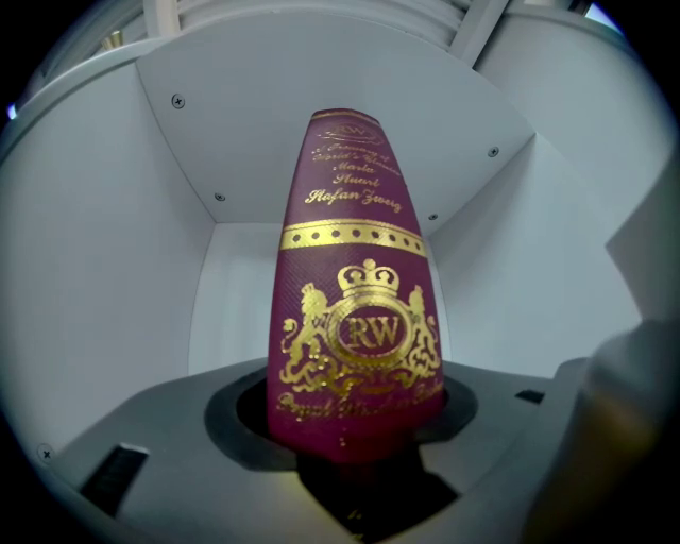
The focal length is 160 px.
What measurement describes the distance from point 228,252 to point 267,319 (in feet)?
0.371

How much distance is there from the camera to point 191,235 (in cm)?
16.3

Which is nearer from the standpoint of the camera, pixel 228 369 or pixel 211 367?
pixel 228 369

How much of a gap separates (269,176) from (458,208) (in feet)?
0.852

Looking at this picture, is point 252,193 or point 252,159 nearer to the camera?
point 252,159

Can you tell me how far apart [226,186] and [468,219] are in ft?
1.058

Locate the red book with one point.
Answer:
[356,341]

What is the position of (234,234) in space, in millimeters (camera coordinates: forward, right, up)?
(213, -159, 58)

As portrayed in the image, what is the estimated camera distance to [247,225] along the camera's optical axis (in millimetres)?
221

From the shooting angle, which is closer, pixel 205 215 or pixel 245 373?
pixel 245 373

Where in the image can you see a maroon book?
(356, 320)

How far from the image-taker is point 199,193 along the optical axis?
157mm

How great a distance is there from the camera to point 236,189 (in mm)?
163

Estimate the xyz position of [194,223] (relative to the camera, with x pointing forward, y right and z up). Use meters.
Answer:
(0.166, -0.193, 0.065)

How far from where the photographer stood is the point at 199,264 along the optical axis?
7.18 inches

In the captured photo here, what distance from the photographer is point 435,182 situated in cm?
16.1

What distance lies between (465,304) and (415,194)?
16.8 centimetres

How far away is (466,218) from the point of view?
0.624 ft

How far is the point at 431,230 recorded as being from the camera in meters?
0.250
